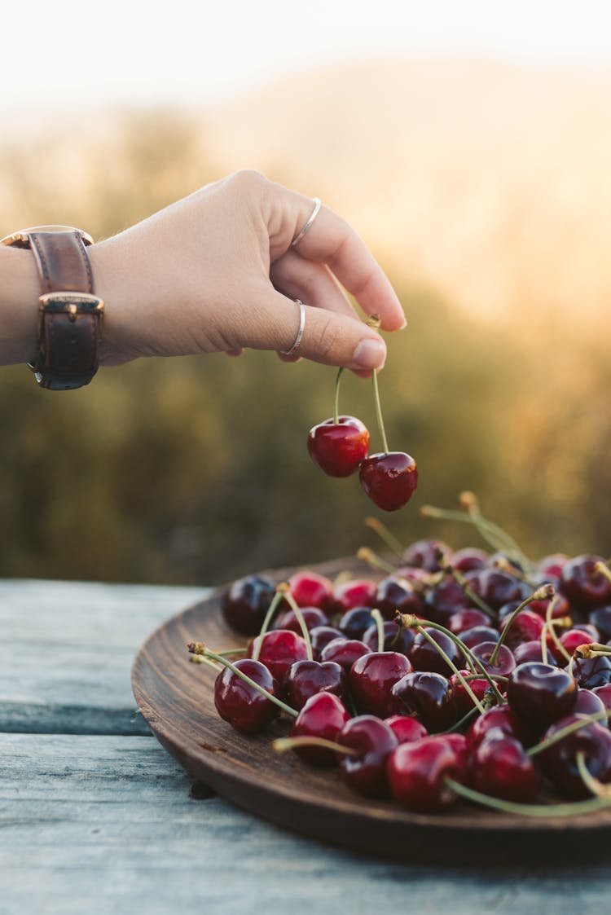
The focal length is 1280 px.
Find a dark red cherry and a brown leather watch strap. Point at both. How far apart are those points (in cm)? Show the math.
Dark red cherry: at (367, 754), depth ≈ 42.3 cm
Brown leather watch strap: at (65, 310), depth ≈ 49.4 cm
Difference in the image plane ≈ 19.1 cm
Depth difference = 49.4 - 42.3 = 7.1 cm
Distance = √(difference in the image plane² + depth difference²) = √(19.1² + 7.1²) = 20.4 cm
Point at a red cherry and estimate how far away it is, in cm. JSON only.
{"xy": [423, 774], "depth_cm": 40.7}
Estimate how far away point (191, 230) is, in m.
0.518
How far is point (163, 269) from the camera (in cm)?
50.9
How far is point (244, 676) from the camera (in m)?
0.464
